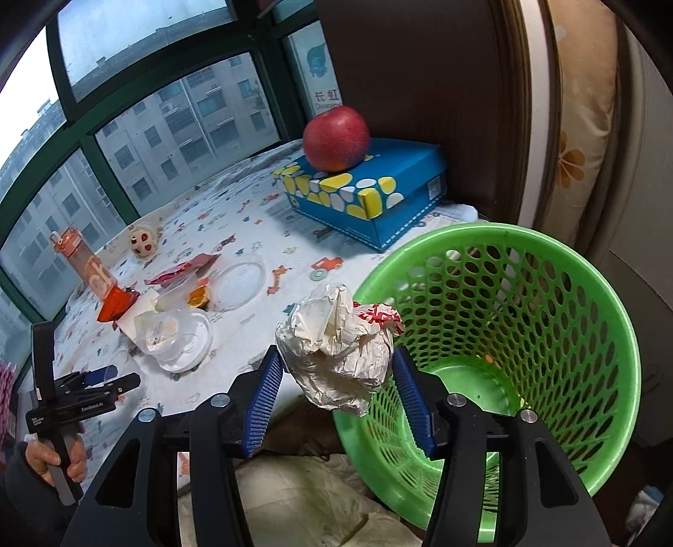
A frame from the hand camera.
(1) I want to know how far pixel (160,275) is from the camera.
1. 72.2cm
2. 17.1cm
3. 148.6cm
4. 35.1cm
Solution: 4
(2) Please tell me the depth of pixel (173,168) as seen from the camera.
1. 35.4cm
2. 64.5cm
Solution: 2
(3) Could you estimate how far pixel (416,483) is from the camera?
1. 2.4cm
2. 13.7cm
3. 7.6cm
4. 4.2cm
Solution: 2
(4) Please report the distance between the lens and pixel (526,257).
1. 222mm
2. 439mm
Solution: 1
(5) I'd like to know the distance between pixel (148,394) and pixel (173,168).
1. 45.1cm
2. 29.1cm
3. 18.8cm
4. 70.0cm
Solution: 4
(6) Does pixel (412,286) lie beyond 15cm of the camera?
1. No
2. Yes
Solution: 2
